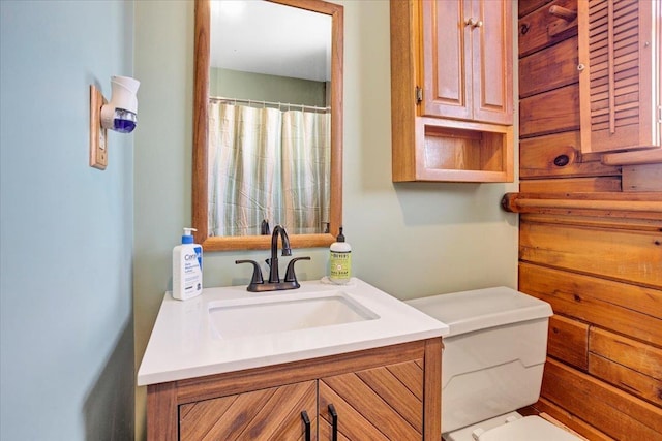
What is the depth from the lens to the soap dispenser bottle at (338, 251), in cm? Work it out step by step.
Opposite edges: (341, 226), (339, 283)
Physical size across the line of sight ≈ 20.0 cm
Size in the image = √((341 - 339)² + (283 - 226)²) = 57 px
Focal length ≈ 330 px
Distance = focal length · physical size / size in the image = 330 · 20.0 / 57 = 115.8 cm
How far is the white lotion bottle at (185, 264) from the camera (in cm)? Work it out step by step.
Opposite edges: (188, 227), (187, 299)
Physical size across the line of sight ≈ 21.3 cm
Size in the image = √((188 - 187)² + (299 - 227)²) = 72 px
Distance = focal length · physical size / size in the image = 330 · 21.3 / 72 = 97.6 cm
